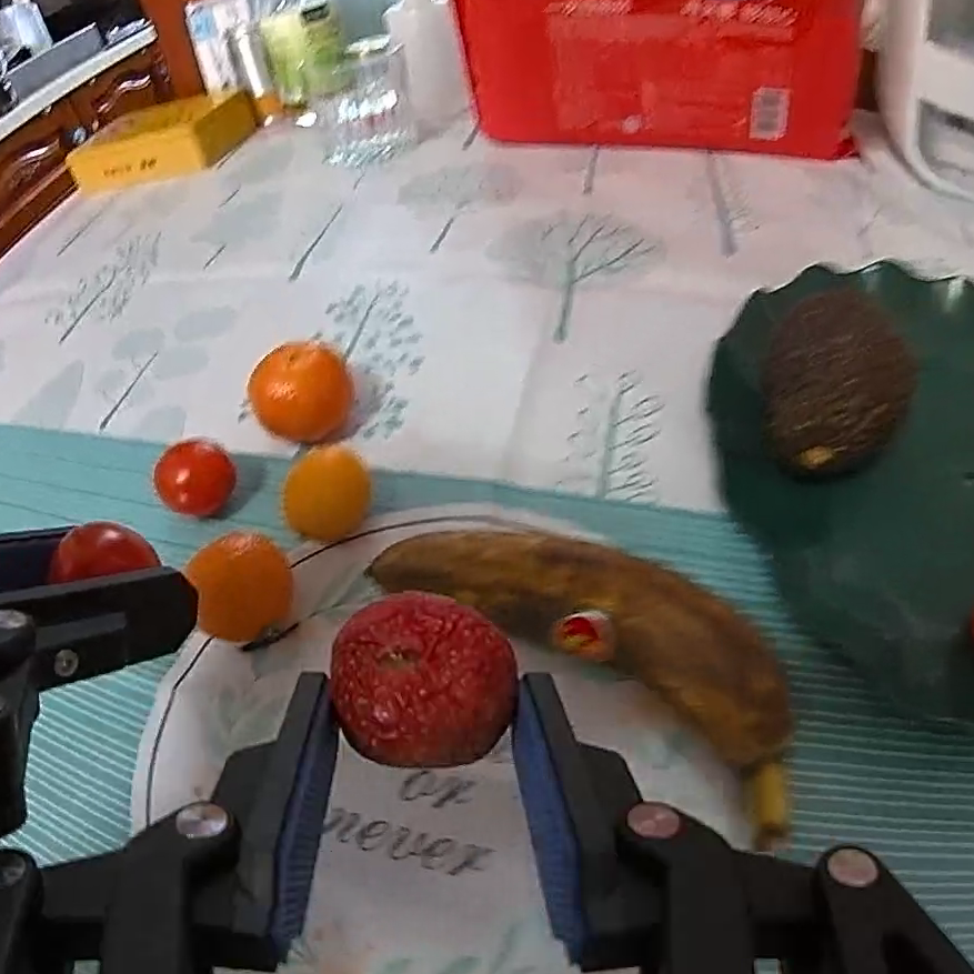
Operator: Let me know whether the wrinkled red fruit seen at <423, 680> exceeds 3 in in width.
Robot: No.
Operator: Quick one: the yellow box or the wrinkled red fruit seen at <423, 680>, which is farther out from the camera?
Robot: The yellow box.
